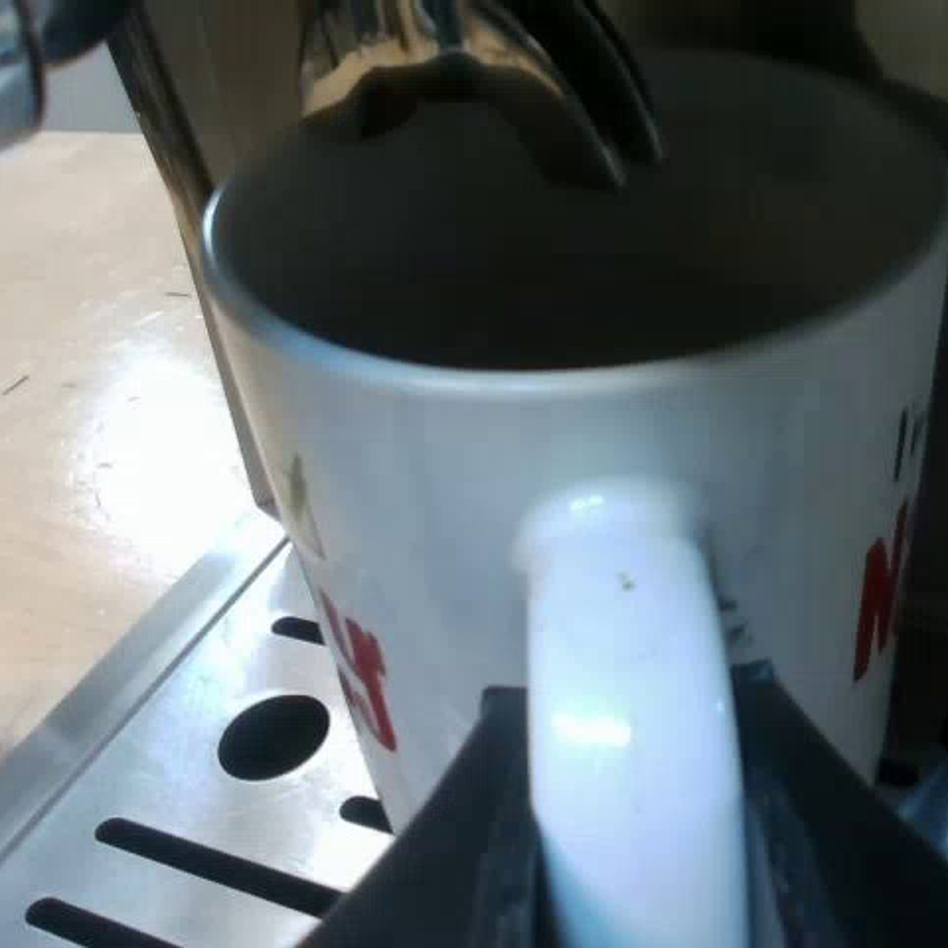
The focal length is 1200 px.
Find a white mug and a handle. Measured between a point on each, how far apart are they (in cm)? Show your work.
White mug: pixel (603, 532), depth ≈ 10.9 cm
Handle: pixel (629, 696), depth ≈ 9.2 cm
Difference in the image plane ≈ 1.2 cm
Depth difference = 10.9 - 9.2 = 1.7 cm
Total distance = √(difference in the image plane² + depth difference²) = √(1.2² + 1.7²) = 2.1 cm
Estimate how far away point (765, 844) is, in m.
0.09
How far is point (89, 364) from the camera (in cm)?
43.1
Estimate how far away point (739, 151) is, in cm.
16.2
